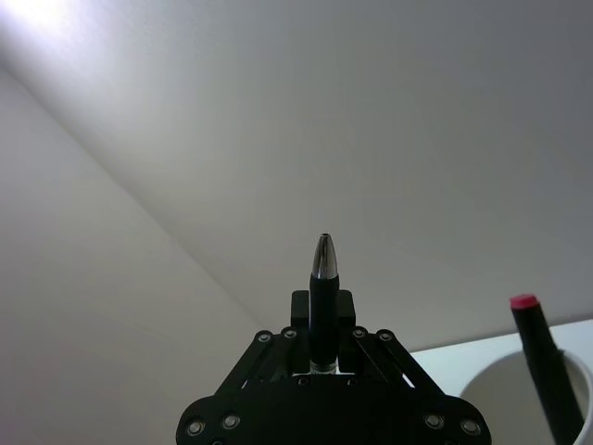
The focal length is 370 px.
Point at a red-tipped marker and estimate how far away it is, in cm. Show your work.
Position in the image: (537, 356)
Opposite edges: (531, 374), (564, 364)
Size in pixels = sqrt((564 - 531)^2 + (374 - 364)^2) = 34 px
Real size: about 1.7 cm
Distance from the camera = focal length * real size / size in pixels = 370 * 1.7 / 34 = 18.5 cm
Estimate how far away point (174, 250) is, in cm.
87.6
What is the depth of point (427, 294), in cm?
49.1
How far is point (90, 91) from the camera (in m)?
0.711
